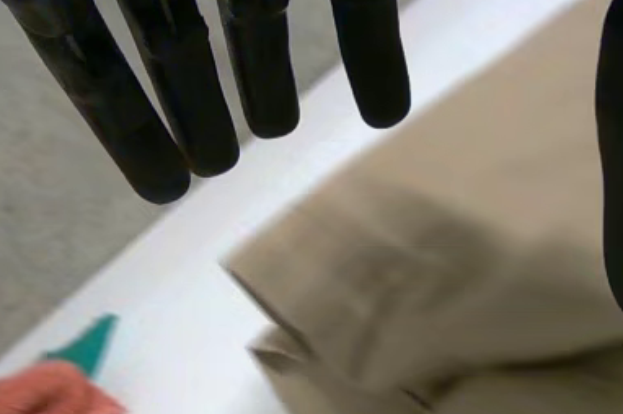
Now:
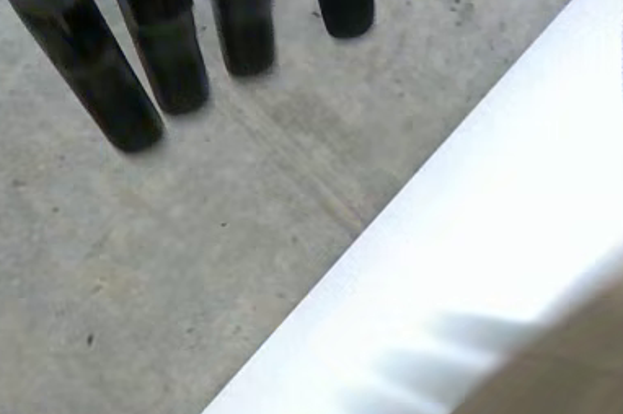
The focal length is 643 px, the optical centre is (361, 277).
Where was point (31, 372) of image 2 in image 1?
out of view
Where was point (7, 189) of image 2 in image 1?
out of view
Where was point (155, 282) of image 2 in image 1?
[65, 171]
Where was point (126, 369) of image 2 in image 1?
[36, 235]
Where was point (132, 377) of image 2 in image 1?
[40, 242]
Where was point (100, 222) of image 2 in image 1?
[22, 117]
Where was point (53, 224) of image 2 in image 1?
out of view
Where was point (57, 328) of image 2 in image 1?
out of view
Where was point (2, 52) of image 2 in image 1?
out of view
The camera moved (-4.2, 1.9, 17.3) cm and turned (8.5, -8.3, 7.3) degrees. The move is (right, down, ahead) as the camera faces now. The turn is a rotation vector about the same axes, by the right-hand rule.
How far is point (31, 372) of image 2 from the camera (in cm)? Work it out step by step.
In image 1: out of view, so can't triangulate
Estimated depth ≈ 46.4 cm
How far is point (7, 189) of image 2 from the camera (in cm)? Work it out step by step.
In image 1: out of view, so can't triangulate
Estimated depth ≈ 45.5 cm
